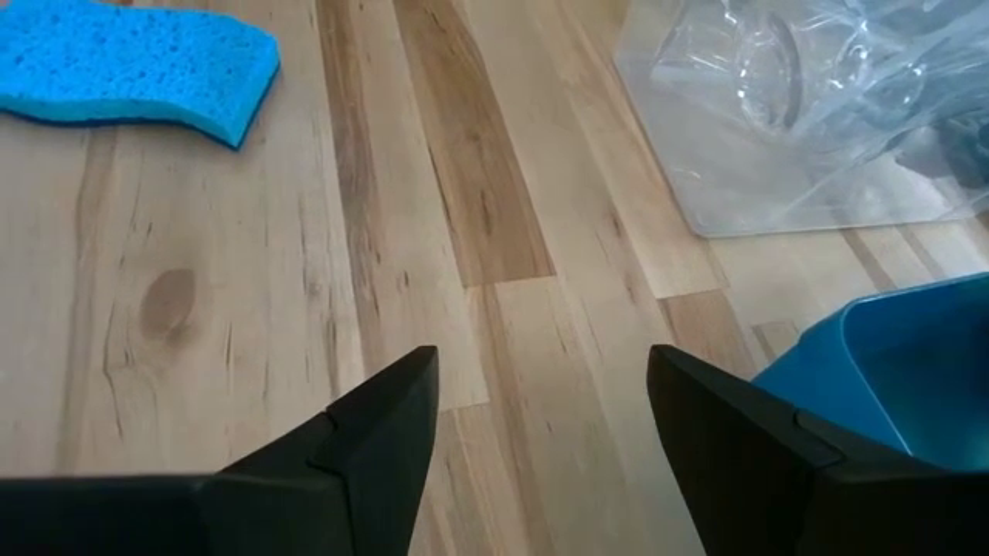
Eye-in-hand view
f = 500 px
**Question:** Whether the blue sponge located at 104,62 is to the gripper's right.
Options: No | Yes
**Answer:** No

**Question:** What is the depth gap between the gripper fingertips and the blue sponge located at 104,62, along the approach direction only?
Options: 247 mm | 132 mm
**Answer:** 132 mm

